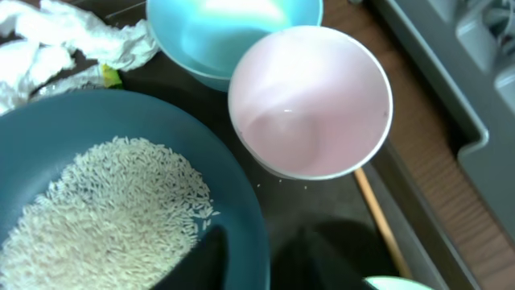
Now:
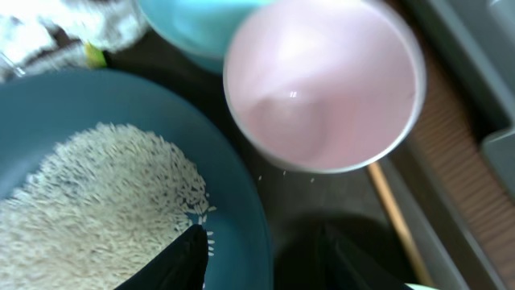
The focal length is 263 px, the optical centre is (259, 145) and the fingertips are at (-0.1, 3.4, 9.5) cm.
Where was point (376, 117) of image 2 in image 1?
[355, 133]
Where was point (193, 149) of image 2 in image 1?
[198, 160]
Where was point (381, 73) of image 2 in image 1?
[360, 97]
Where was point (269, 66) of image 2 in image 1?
[267, 87]
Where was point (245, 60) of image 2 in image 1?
[247, 84]
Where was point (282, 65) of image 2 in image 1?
[278, 87]
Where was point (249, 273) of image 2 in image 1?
[249, 269]
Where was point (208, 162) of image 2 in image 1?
[212, 171]
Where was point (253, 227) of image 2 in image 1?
[252, 228]
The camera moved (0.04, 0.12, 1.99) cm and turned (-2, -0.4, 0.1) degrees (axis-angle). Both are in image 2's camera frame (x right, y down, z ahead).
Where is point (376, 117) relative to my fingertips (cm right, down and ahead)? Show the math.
Same point in image 1: (355, 133)
Lens distortion: small
Without the rotation = (355, 133) rotated by (2, 0.4, -0.1) degrees = (357, 124)
Parallax in x = 357 − 376 = -19 px
Pixels from centre = 357 − 259 = 98 px
Depth = (focal length × move right − pixels from centre × move ahead) ÷ parallax = (263 × 0.04 − 98 × 1.99) ÷ (-19) = (10.52 − 195.02) ÷ (-19) = -184.5 ÷ (-19) = 9.7 cm
Right of the camera = (x − centre x) × depth ÷ focal length = (376 − 259) × 9.7 ÷ 263 = 4.3 cm
Down from the camera = (y − centre y) × depth ÷ focal length = (117 − 145) × 9.7 ÷ 263 = -1.0 cm
From the fingertips = (right, down, depth) − fingertips = (4.3, -1.0, 9.7) − (-0.1, 3.4, 9.5) = (4.4, -4.4, 0.2) cm
Between the fingers? no
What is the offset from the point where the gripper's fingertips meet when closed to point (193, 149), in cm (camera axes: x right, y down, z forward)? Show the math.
Same point in image 1: (198, 160)
Lens distortion: small
Without the rotation = (198, 160) rotated by (2, 0.4, -0.1) degrees = (200, 151)
Parallax in x = 200 − 193 = 7 px, too small to triangulate
Depth by eye ≈ 15.6 cm
Right of the camera = (x − centre x) × depth ÷ focal length = (193 − 259) × 15.6 ÷ 263 = -3.9 cm
Down from the camera = (y − centre y) × depth ÷ focal length = (149 − 145) × 15.6 ÷ 263 = 0.2 cm
From the fingertips = (right, down, depth) − fingertips = (-3.9, 0.2, 15.6) − (-0.1, 3.4, 9.5) = (-3.8, -3.2, 6.1) cm
Between the fingers? no
